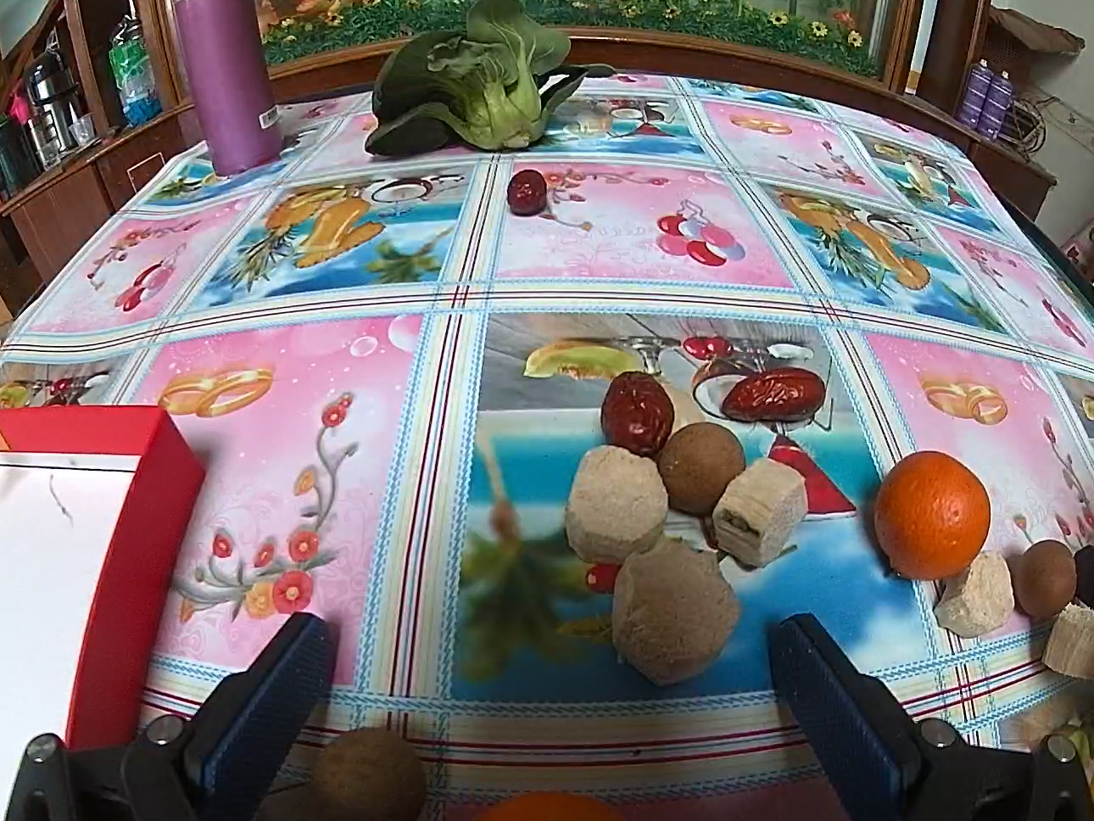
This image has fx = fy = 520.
**Question:** If every pixel's x were replaced by width minus x, which side would the purple bottle near <238, 107> land on, right or left?
**Answer:** right

**Question:** If the brown round fruit near <700, 460> is handed over to where the orange near <930, 521> sits, which way does it travel in the image, left or right?
**Answer:** right

**Question:** Which of the brown round fruit near <700, 460> or the purple bottle near <238, 107> has the larger y coordinate if y increases upward in the image?
**Answer:** the purple bottle

**Question:** Excluding the object nearer the left edge of the view, which one remains, the brown round fruit near <700, 460> or the purple bottle near <238, 107>?
**Answer:** the brown round fruit

**Question:** Would a stick that only spans the distance from the camera to the orange near <930, 521> be long enough to touch the purple bottle near <238, 107> from the camera?
**Answer:** no

**Question:** If the true camera distance of the purple bottle near <238, 107> were mistakenly recorded as the distance of the brown round fruit near <700, 460>, would the recorded value for the brown round fruit near <700, 460> be too high or too low?
**Answer:** too high

